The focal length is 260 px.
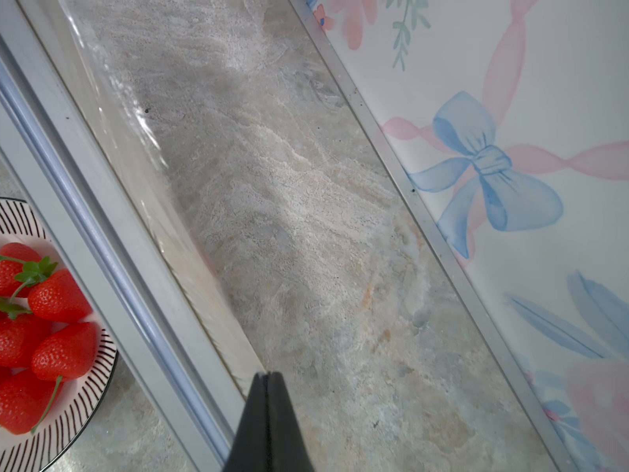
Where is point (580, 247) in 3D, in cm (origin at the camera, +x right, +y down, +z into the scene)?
(22.6, 1.0, 26.8)

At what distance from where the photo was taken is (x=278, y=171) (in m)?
0.297

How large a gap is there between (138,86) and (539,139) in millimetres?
385

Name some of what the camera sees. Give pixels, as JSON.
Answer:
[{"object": "long cream wrap box", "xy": [84, 196]}]

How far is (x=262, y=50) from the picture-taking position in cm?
31.9

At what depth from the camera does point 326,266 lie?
295mm

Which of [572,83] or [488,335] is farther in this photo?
[488,335]

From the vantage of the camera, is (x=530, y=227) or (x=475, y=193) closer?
(x=530, y=227)

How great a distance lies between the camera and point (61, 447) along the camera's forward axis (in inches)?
6.36

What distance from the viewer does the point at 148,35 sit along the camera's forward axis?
0.276 metres

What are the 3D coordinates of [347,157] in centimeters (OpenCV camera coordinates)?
(3.6, -8.8, 32.9)

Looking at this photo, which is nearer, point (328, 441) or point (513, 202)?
point (328, 441)

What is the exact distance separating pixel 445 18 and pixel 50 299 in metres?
0.402

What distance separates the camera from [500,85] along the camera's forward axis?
25.6cm

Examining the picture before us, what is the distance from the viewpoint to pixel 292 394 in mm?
259

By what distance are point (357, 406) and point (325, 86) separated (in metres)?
0.343

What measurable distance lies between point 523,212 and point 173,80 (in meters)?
0.384

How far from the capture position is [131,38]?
269 mm
